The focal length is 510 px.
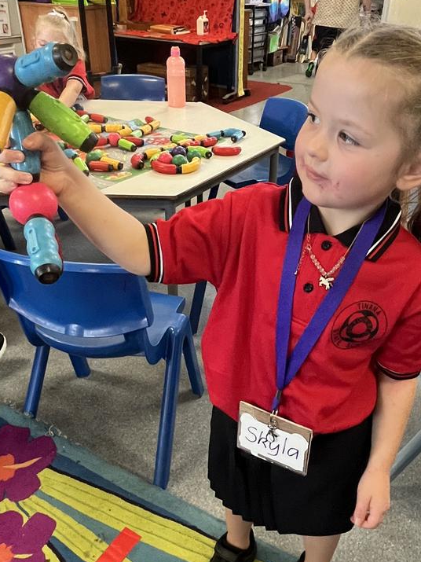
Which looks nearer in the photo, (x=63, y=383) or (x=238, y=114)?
(x=63, y=383)

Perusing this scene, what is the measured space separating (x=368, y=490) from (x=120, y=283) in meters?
0.63

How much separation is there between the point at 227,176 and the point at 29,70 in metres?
1.24

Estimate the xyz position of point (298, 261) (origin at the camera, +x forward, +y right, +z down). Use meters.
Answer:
(0.75, 0.13, -0.03)

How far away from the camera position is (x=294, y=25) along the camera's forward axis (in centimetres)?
776

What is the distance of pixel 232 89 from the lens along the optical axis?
5512mm

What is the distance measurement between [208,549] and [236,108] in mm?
4565

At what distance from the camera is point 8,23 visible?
4036mm

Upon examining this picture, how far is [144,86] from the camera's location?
9.10ft

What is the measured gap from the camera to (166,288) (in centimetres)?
225

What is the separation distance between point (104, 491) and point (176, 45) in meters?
4.66

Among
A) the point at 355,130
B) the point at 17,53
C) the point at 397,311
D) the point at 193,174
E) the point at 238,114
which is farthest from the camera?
the point at 238,114

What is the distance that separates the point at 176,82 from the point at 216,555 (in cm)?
196

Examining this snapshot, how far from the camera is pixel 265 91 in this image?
586 centimetres

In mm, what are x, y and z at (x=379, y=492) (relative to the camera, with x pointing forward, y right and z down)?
(838, 287, 358)

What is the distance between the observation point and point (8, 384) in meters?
1.76

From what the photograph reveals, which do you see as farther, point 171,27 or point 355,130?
point 171,27

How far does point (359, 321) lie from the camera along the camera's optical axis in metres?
0.74

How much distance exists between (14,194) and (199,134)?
5.05ft

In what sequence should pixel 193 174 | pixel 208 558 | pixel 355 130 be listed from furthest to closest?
pixel 193 174
pixel 208 558
pixel 355 130

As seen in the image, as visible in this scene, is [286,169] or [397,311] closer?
[397,311]

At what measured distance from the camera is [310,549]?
107 centimetres

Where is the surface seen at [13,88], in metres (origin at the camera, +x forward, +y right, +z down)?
(0.55, -0.21, -0.20)
